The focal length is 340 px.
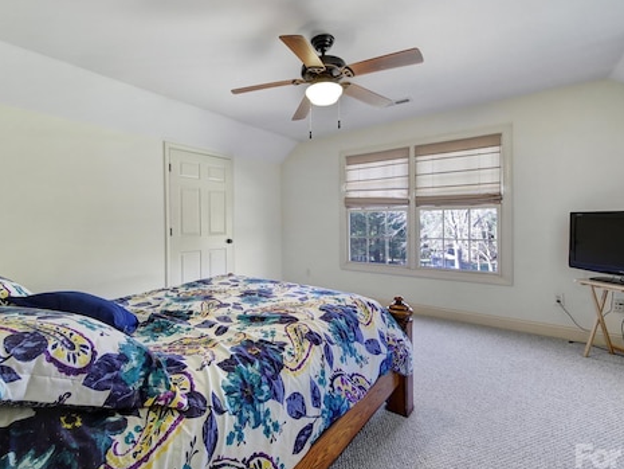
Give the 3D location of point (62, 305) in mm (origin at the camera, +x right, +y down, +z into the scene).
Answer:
(-1086, 308, 1367)

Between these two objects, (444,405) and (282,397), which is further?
(444,405)

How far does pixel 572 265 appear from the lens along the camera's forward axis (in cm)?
327

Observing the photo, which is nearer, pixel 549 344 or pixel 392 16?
pixel 392 16

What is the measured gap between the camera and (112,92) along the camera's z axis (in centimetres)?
289

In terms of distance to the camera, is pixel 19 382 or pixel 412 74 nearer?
pixel 19 382

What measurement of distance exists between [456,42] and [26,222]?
3666 mm

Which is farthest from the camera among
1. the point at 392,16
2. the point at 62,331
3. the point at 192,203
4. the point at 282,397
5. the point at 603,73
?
the point at 192,203

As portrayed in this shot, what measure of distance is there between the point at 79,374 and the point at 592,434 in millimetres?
2565

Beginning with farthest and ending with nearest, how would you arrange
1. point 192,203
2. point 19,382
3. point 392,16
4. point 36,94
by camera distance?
point 192,203, point 36,94, point 392,16, point 19,382

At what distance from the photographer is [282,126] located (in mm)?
4400

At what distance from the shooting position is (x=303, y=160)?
5190 mm

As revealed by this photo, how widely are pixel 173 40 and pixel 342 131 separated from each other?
9.20 ft

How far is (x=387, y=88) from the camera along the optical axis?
3.28 meters

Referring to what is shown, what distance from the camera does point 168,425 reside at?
35.6 inches

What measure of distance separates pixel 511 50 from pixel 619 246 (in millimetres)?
1812

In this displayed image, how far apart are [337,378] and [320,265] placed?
3.57 meters

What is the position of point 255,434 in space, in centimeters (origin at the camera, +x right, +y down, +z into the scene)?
(-19, 67, 111)

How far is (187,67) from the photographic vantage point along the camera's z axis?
2700mm

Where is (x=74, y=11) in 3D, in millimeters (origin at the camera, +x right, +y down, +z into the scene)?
(-1441, -1345, 1918)

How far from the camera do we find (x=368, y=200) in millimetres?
4650

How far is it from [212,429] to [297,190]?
4.48 metres

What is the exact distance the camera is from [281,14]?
2.07 metres
